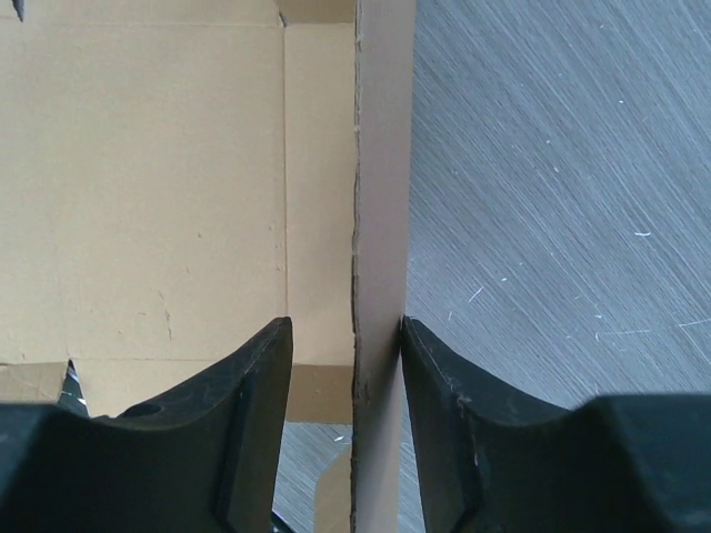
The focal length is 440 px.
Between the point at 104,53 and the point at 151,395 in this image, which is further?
the point at 151,395

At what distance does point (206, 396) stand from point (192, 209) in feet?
0.897

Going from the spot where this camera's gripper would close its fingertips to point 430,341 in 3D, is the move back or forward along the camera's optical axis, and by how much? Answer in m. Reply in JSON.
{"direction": "back", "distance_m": 0.035}

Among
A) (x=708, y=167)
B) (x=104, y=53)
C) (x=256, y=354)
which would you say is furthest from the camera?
(x=708, y=167)

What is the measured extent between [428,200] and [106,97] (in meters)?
0.245

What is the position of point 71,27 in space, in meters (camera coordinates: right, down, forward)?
(-0.192, -0.169, 0.298)

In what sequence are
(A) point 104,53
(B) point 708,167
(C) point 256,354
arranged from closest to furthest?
1. (C) point 256,354
2. (A) point 104,53
3. (B) point 708,167

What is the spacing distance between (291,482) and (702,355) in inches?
14.48

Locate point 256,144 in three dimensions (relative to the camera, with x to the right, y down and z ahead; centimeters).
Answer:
(-6.8, -9.3, 31.8)

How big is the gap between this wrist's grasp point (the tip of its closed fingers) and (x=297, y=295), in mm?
201

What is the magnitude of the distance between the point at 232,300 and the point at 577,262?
0.273 meters

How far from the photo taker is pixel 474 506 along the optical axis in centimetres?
6.9

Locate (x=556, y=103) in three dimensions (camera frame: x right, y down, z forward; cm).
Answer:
(14.9, -12.1, 31.3)

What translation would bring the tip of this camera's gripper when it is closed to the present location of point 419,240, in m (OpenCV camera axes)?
(0.056, -0.042, 0.187)

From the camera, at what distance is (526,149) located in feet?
1.050

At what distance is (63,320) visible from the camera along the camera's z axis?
1.146ft

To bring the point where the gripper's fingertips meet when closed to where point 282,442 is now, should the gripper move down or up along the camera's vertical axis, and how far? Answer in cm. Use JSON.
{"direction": "down", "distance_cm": 13.1}

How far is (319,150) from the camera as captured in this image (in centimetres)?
31.9

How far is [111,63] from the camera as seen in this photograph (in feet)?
0.996

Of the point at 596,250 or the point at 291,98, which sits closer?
the point at 291,98

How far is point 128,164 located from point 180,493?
1.037 ft

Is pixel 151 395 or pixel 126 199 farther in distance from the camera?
pixel 151 395

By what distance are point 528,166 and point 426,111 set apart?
0.087 meters

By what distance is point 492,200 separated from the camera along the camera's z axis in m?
0.329

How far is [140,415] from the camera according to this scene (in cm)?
7.0

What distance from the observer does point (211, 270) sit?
0.341 metres

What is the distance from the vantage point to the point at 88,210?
328 millimetres
